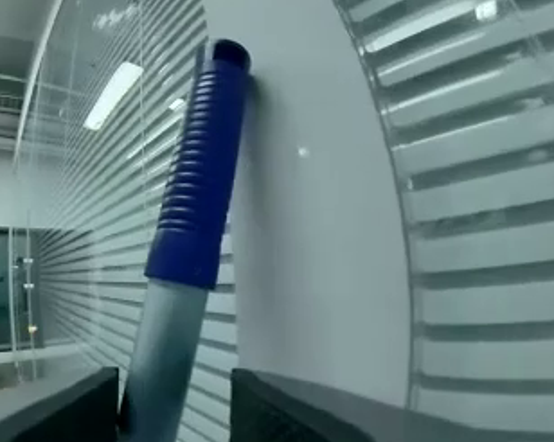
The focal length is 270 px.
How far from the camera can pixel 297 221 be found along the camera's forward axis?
0.13m

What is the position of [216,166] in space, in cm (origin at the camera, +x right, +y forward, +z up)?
(-2.3, 10.7, 2.2)

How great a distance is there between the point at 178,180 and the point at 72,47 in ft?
2.90

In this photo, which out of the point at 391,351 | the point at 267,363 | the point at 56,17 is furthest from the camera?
the point at 56,17

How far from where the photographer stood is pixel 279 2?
0.14 meters

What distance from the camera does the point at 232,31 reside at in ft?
0.53

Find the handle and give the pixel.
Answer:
(153,372)

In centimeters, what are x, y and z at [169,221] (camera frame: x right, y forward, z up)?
(-3.9, 9.7, 0.0)

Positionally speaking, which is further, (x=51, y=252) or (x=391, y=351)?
(x=51, y=252)

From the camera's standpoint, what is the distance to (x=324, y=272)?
122 mm

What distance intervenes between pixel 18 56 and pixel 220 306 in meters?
4.04

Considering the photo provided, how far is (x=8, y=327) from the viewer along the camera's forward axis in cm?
245.3

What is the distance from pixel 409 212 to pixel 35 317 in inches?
50.31

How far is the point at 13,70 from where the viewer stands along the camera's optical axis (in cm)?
214.5

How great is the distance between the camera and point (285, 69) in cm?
13.9

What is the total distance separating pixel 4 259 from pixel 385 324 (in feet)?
15.01

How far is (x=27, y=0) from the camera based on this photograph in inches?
61.22

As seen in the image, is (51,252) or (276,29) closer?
(276,29)
